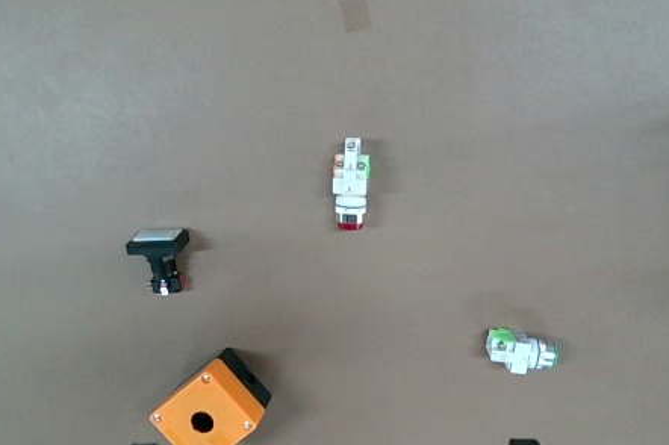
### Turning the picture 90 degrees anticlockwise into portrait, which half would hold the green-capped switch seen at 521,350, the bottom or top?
Top.

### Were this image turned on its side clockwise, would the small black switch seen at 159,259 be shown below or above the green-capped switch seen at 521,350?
Above.

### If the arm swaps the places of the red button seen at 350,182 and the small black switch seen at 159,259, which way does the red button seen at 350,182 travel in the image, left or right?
Left.

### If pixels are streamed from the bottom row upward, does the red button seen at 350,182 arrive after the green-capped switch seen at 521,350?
Yes.

